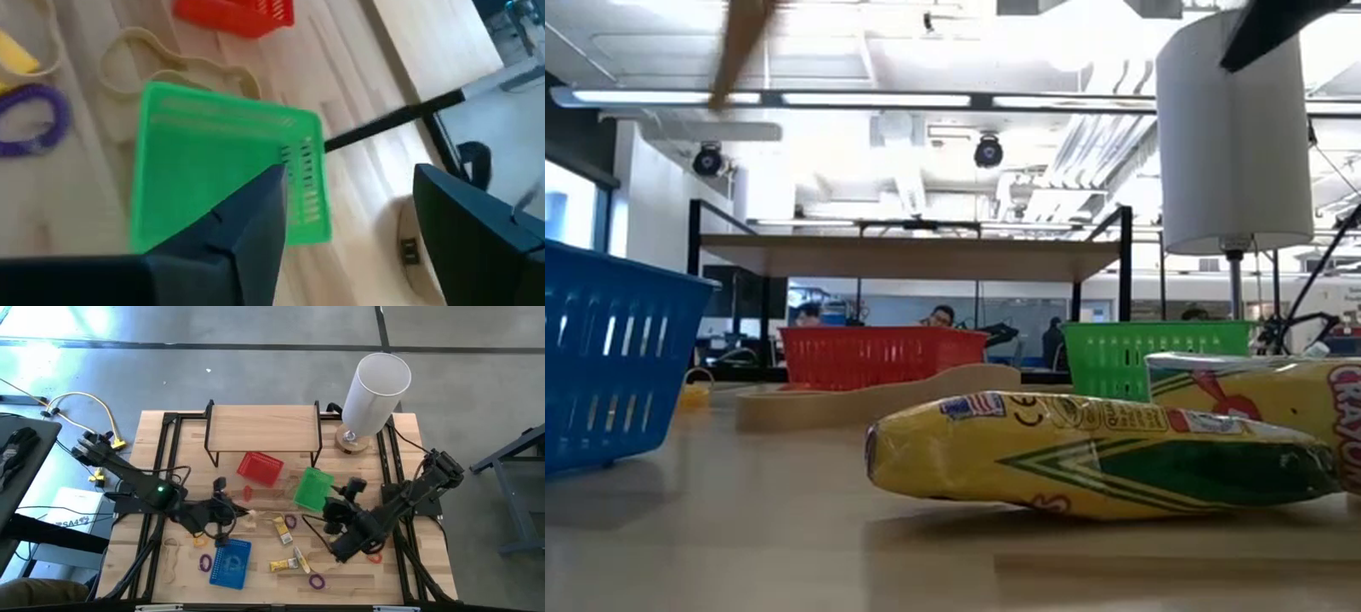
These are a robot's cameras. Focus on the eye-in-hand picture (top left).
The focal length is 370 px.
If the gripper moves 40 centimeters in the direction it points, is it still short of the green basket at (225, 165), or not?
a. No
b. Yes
a. No
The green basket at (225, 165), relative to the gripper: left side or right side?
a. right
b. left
b. left
